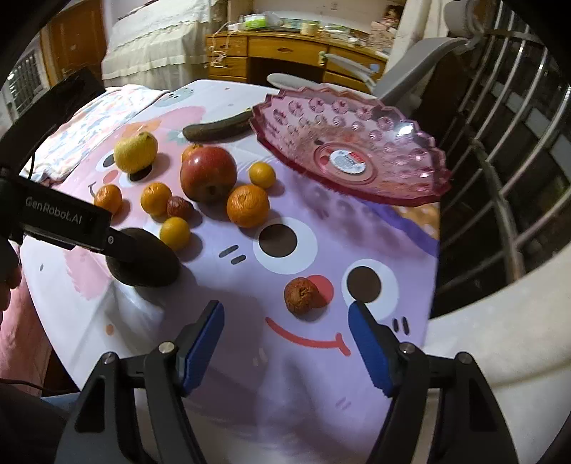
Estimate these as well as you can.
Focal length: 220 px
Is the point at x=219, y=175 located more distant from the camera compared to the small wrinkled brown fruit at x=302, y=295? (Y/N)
Y
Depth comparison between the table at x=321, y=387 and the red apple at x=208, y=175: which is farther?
red apple
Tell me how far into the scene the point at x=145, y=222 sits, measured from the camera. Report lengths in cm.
22.7
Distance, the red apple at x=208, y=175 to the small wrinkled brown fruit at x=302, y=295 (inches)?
5.7
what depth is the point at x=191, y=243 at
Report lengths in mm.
219
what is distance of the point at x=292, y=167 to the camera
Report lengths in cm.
18.9
